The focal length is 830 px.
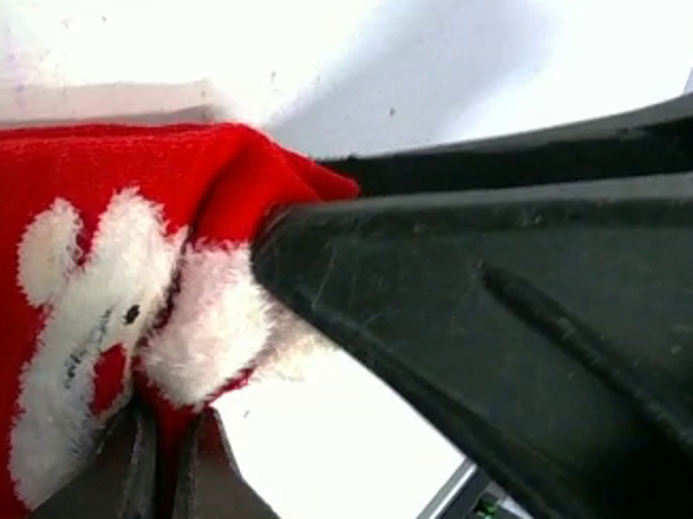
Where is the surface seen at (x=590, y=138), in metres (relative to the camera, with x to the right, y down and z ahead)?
(0.041, -0.020, 0.152)

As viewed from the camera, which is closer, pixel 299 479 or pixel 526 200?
pixel 526 200

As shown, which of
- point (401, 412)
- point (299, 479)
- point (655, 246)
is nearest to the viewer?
point (655, 246)

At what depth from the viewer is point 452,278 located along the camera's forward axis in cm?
12.4

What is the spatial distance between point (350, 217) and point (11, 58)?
0.05 meters

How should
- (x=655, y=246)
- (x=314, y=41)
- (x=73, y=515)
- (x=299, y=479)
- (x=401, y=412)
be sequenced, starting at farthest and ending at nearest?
(x=401, y=412)
(x=299, y=479)
(x=314, y=41)
(x=655, y=246)
(x=73, y=515)

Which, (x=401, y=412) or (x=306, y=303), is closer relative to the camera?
(x=306, y=303)

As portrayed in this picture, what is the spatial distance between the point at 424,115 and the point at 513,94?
0.216 ft

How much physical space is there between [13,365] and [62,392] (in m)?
0.01

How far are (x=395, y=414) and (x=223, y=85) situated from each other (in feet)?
0.61

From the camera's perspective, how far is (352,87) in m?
0.18

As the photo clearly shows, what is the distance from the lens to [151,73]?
0.12m

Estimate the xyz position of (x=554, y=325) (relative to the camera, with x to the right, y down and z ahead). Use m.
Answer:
(0.029, 0.010, 0.124)

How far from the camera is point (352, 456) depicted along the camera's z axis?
10.98 inches

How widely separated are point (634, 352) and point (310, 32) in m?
0.08

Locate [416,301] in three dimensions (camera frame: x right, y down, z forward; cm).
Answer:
(1.0, 0.6, 12.6)

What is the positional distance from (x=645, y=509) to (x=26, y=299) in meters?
0.10

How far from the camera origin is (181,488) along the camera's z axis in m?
0.10

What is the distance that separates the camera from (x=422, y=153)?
0.15 meters

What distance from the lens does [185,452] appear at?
0.375ft

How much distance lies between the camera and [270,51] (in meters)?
0.15

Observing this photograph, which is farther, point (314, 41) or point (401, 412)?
point (401, 412)

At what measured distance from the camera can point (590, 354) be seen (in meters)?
0.12
